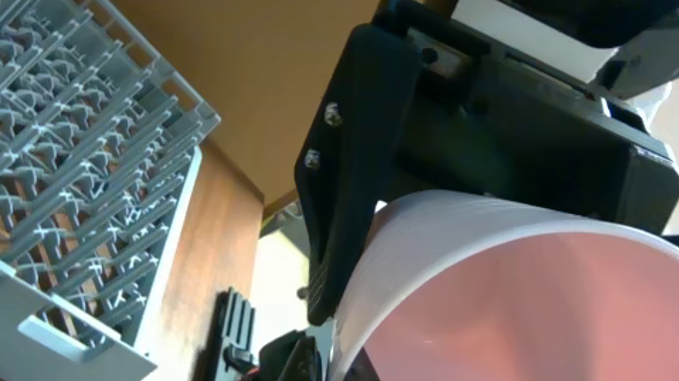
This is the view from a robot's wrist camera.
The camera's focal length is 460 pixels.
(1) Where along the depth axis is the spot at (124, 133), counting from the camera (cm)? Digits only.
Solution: 64.4
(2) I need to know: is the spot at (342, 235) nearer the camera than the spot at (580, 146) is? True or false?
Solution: true
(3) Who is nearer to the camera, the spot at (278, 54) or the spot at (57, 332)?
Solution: spot at (57, 332)
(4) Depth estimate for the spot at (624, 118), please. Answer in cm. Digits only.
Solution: 15.4
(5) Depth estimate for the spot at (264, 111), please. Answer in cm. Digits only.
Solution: 85.3
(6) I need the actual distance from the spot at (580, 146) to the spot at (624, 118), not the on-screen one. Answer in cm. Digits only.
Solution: 2.4
